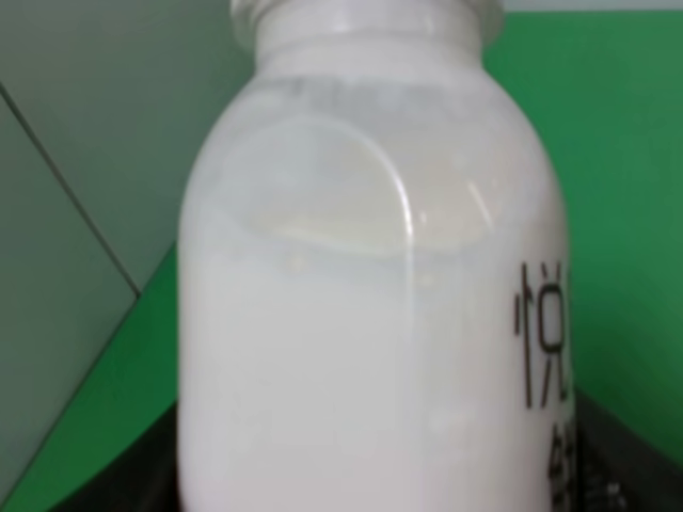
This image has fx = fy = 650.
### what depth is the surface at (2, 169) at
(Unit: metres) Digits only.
0.366

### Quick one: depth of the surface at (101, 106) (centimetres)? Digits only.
44.8

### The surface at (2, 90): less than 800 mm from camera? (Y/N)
Y

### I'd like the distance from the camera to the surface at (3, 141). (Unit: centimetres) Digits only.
36.4

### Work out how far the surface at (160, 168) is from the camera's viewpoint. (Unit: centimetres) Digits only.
50.8

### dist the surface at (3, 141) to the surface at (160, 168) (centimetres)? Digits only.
15.1

